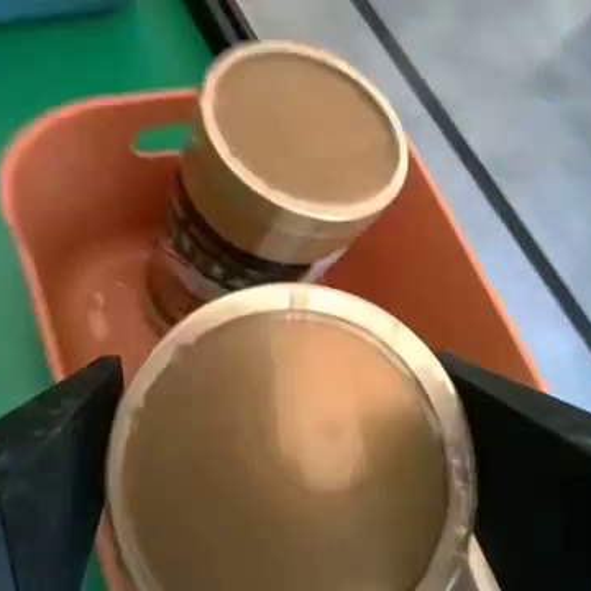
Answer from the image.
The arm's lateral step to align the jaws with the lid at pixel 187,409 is 15 mm left.
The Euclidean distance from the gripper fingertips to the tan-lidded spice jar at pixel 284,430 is 28 mm.
